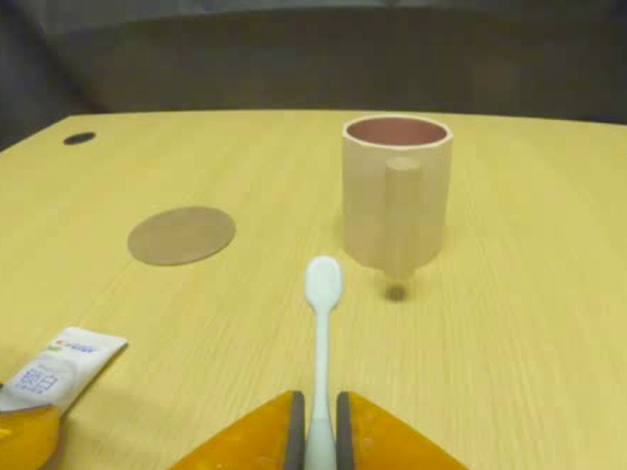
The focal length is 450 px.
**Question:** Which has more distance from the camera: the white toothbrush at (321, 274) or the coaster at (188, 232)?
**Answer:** coaster

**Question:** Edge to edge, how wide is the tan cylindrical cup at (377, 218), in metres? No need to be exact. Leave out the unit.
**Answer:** 0.07

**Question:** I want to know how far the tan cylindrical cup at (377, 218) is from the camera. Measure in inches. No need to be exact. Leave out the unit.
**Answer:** 11

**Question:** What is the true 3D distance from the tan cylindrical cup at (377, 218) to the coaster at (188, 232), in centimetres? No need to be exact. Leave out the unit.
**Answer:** 17

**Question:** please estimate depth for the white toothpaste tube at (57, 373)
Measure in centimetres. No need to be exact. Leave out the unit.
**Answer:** 19

